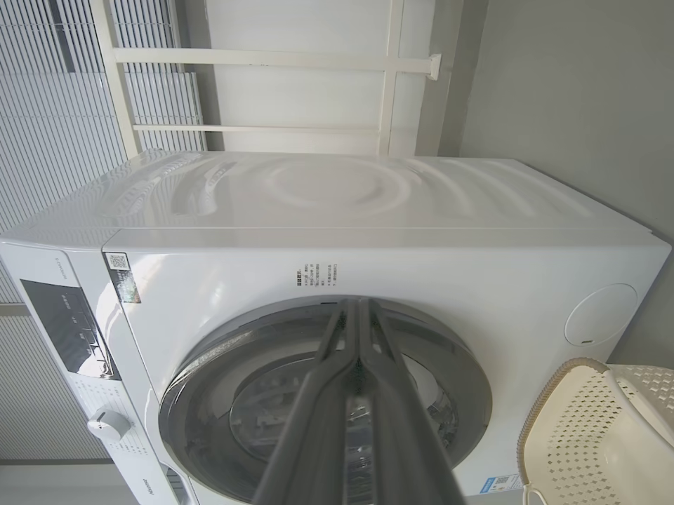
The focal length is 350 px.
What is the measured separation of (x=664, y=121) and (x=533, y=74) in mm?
390

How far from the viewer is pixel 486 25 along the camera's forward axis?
3.342ft

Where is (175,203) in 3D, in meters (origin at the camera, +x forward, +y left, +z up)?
(0.543, 0.251, 0.076)

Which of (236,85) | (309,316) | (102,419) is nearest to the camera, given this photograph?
(309,316)

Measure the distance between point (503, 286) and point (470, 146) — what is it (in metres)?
0.791

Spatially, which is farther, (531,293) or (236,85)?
(236,85)

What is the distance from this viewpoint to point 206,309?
45.1 centimetres

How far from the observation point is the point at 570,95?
65.8 centimetres

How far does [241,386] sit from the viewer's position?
480 mm

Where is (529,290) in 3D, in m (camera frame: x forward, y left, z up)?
(0.437, -0.252, -0.050)

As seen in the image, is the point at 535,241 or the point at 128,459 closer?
the point at 535,241

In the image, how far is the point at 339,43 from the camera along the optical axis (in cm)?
120.5

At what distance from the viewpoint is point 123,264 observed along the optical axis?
0.439 meters

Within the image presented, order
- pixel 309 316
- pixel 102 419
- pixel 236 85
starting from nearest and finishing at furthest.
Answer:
pixel 309 316, pixel 102 419, pixel 236 85

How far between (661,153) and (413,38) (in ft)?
3.276

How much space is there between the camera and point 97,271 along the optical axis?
0.446m

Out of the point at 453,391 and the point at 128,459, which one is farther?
the point at 128,459

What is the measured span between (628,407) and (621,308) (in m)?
0.152

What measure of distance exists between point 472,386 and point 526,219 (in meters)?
0.254

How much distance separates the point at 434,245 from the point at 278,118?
1042 mm

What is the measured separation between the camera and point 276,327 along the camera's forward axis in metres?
0.413

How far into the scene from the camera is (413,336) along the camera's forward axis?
1.384 ft

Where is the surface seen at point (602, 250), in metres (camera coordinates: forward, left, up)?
(0.428, -0.344, 0.004)
